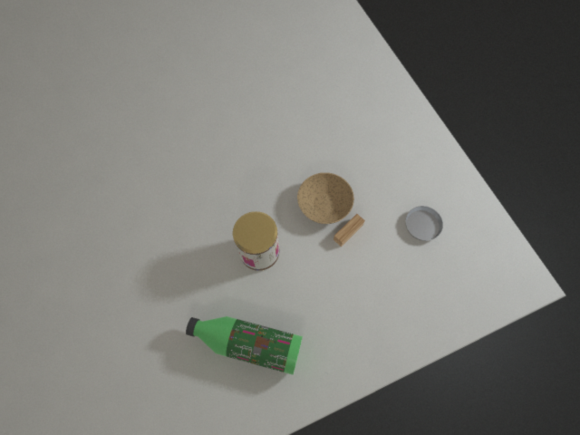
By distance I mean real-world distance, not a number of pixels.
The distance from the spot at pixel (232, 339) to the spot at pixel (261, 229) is 7 inches.
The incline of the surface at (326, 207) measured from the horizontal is 0 deg.
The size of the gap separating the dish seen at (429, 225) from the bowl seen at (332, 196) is 4 inches.
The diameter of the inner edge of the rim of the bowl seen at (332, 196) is 4 inches.
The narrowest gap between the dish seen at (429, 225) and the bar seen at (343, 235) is 3 inches.
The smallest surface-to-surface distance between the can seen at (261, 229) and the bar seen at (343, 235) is 4 inches.
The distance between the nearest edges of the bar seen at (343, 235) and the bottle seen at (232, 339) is 7 inches.
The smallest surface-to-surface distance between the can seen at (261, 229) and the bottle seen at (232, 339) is 4 inches.
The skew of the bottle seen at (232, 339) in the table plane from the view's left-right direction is 15 deg.
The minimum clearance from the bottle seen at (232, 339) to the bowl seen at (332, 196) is 8 inches.
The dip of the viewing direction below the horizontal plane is 67 deg.
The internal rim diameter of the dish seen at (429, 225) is 3 inches.
